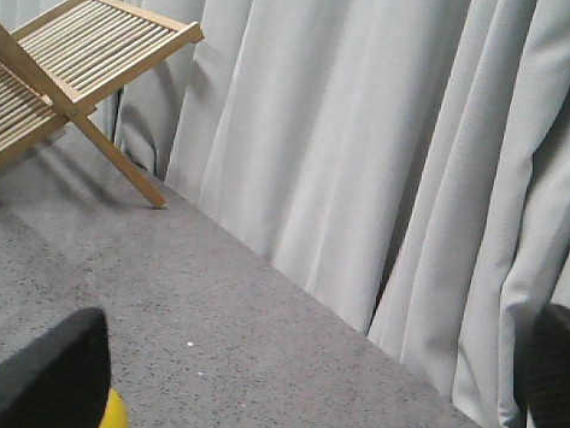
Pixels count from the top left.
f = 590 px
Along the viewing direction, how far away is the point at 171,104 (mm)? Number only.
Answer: 962
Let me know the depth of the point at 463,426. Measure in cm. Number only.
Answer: 54.4
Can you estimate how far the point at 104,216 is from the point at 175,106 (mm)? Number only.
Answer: 233
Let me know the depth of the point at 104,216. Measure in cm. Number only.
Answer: 81.6
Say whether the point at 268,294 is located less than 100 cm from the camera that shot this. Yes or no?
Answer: Yes.
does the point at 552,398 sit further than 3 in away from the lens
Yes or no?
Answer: Yes.
